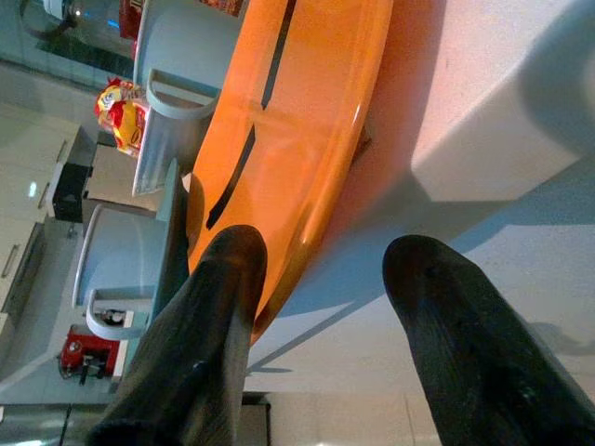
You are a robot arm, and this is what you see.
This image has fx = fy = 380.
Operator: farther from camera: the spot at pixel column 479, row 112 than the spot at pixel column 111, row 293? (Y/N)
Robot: N.
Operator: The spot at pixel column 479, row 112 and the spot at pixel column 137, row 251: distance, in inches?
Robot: 10.9
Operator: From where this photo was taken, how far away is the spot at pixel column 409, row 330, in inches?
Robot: 3.4
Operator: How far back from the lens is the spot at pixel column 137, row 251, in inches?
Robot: 11.5
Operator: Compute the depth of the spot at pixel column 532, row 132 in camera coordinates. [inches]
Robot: 2.7
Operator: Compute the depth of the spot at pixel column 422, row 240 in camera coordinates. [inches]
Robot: 3.7
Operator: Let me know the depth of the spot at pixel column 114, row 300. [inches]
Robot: 11.0
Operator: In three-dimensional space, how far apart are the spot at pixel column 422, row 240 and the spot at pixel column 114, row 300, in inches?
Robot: 10.1
